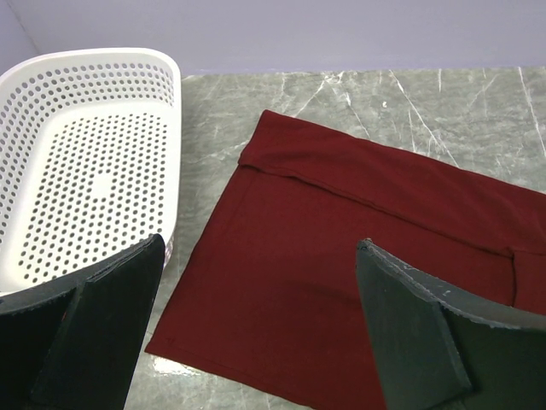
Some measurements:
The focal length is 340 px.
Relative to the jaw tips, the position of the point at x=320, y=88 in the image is higher.
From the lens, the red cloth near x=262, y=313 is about 14 inches away.
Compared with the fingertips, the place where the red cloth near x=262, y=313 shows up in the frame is lower.
